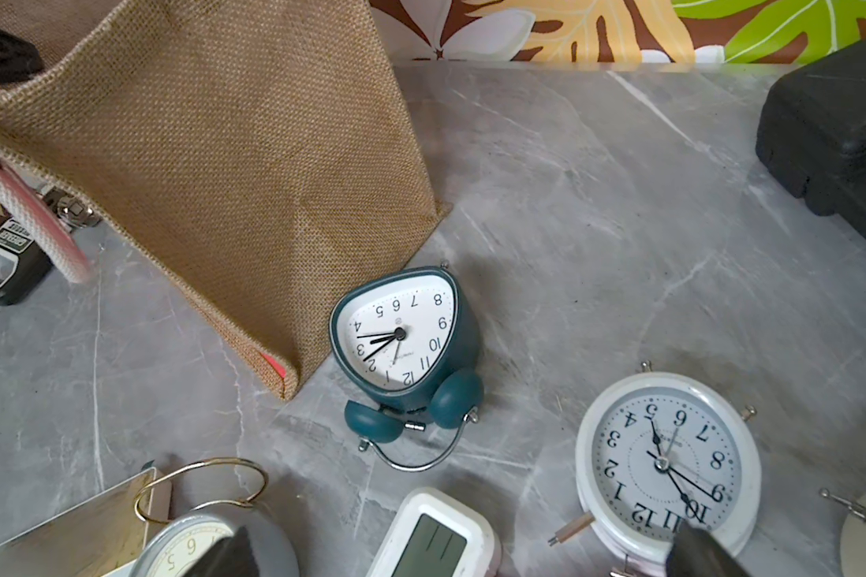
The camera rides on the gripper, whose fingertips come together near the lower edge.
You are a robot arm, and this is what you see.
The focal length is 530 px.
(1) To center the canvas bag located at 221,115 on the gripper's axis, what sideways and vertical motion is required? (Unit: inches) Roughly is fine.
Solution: The alignment correction needed for the canvas bag located at 221,115 in the gripper's own frame is 5 inches left and 1 inch up.
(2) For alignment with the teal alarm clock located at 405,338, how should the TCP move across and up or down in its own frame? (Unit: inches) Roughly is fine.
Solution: Shift 1 inch to the left and 4 inches down.
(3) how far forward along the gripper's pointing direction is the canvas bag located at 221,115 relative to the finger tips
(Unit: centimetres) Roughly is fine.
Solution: 21 centimetres.
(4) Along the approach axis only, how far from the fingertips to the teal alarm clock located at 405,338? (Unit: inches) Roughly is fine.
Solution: 8 inches.
